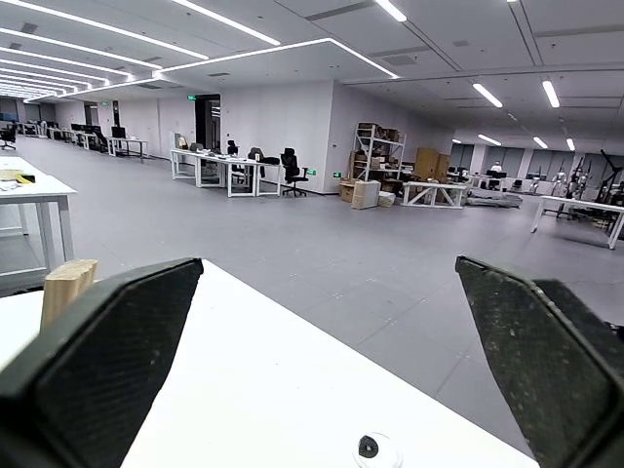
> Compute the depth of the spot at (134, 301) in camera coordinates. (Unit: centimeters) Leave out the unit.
6.5
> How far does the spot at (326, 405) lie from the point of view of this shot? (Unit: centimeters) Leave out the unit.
42.3
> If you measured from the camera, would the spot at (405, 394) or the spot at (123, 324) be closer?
spot at (123, 324)
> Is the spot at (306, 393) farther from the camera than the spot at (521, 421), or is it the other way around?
spot at (306, 393)
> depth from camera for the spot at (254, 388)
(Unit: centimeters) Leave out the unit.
43.9
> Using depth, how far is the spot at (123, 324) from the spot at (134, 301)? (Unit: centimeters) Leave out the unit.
0.5
